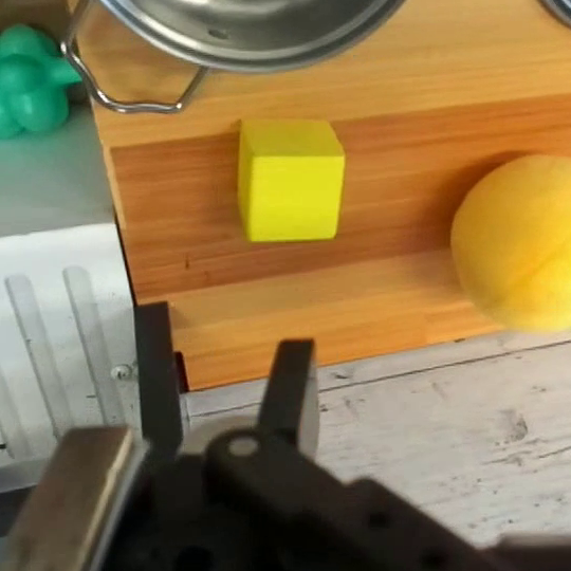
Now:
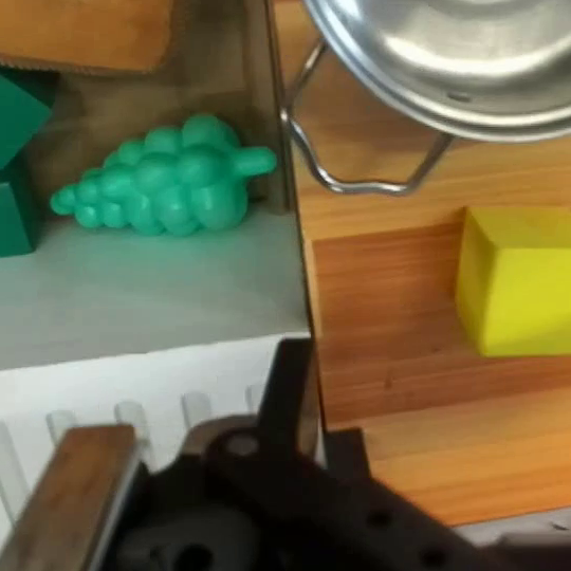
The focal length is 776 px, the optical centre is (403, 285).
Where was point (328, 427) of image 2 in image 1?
[138, 302]
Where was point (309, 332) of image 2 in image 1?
[114, 224]
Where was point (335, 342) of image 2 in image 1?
[138, 231]
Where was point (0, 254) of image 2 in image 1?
out of view
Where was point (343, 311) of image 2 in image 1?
[142, 206]
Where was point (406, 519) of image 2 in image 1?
on the gripper
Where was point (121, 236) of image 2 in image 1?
out of view
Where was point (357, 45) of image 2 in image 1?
out of view
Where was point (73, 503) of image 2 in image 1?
on the gripper
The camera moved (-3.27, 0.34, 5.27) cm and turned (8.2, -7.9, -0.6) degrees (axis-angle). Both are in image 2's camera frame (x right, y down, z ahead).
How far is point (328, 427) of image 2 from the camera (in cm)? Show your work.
In image 1: (138, 302)
Lens distortion: small
Without the rotation = (138, 302) rotated by (-8.2, 7.9, 0.6) degrees = (250, 410)
Disparity in x = 250 − 328 = -78 px
Pixels from centre = 250 − 403 = -153 px
Depth = (focal length × move right − pixels from centre × move ahead) ÷ disparity = (776 × (-3.27) − (-153) × 5.27) ÷ (-78) = (-2537.52 − (-806.31)) ÷ (-78) = -1731.21 ÷ (-78) = 22.2 cm
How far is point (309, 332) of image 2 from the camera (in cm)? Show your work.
In image 1: (114, 224)
Lens distortion: small
Without the rotation = (114, 224) rotated by (-8.2, 7.9, 0.6) degrees = (231, 333)
Disparity in x = 231 − 309 = -78 px
Pixels from centre = 231 − 403 = -172 px
Depth = (focal length × move right − pixels from centre × move ahead) ÷ disparity = (776 × (-3.27) − (-172) × 5.27) ÷ (-78) = (-2537.52 − (-906.44)) ÷ (-78) = -1631.08 ÷ (-78) = 20.9 cm
